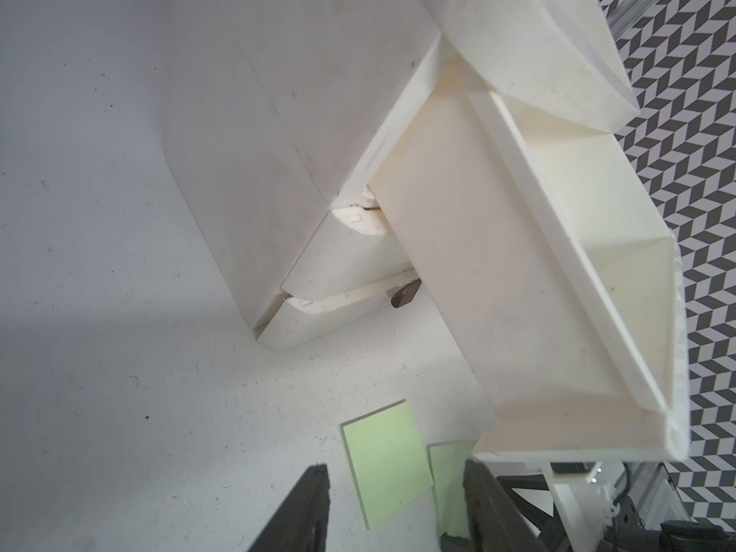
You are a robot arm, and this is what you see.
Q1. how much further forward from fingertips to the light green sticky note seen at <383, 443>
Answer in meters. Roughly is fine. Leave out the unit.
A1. 0.14

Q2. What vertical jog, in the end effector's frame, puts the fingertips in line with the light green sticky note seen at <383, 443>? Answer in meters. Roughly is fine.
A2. down 0.16

